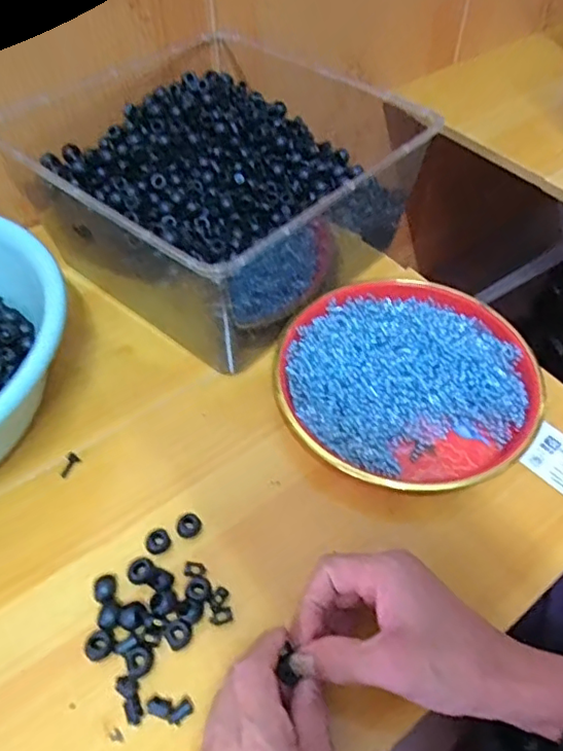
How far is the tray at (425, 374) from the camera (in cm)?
50.1
